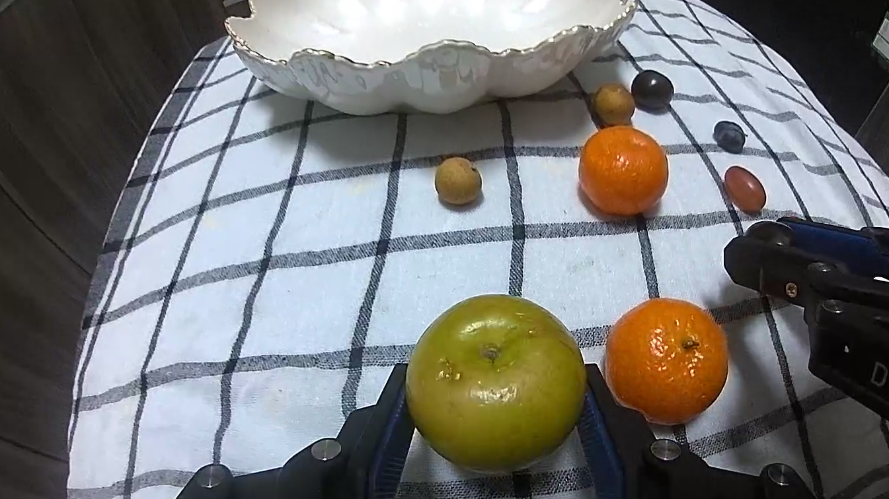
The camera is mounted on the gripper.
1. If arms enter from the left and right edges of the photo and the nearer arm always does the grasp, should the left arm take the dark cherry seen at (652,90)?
no
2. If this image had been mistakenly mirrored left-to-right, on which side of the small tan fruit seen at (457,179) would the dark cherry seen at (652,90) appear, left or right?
left
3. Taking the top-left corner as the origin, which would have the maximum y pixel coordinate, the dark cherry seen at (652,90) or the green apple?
the green apple
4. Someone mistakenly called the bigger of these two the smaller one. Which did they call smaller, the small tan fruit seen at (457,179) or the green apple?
the green apple
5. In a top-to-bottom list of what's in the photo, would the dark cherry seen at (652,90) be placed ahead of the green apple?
yes
